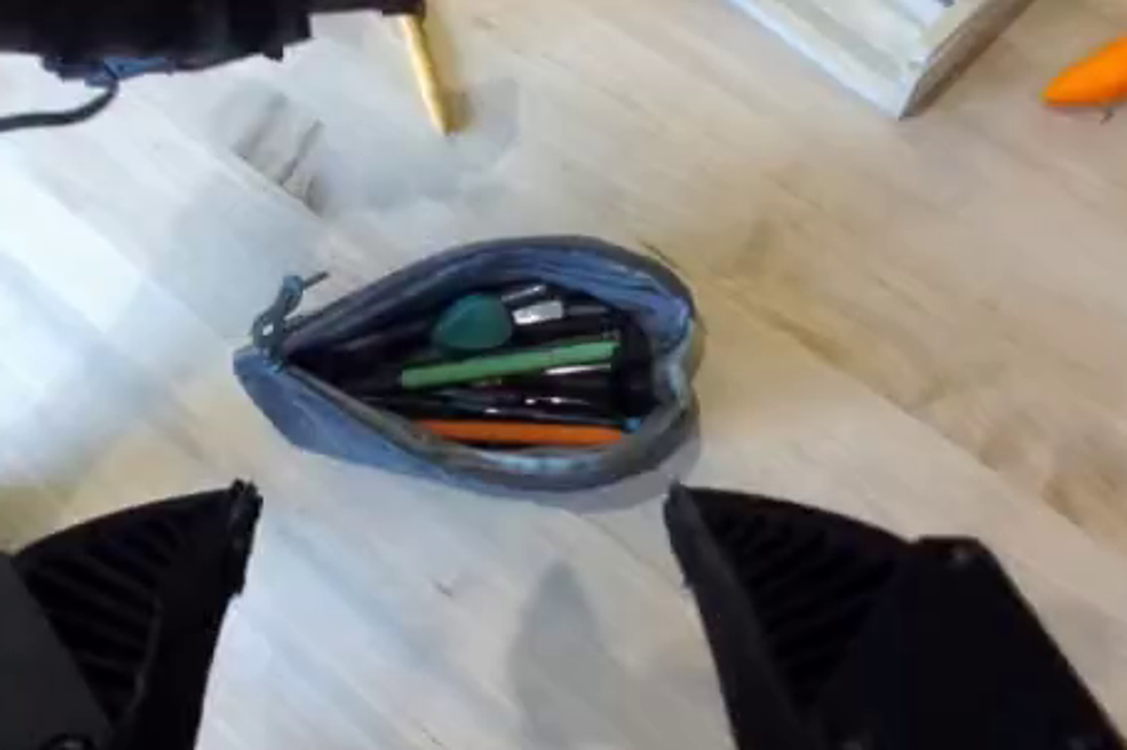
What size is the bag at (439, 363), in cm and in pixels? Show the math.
Physical size ~ 22.7 cm
Edge pixels: (234, 363), (688, 363)
Apparent size = 688 - 234 = 454 px
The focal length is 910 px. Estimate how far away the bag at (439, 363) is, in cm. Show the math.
Distance from the camera = focal length * physical size / apparent size = 910 * 22.7 / 454 = 45.5 cm
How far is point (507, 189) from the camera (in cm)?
51.3
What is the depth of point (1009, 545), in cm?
42.6
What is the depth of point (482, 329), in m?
0.47
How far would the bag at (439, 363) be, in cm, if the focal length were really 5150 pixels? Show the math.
Distance from the camera = focal length * physical size / apparent size = 5150 * 22.7 / 454 = 257.5 cm
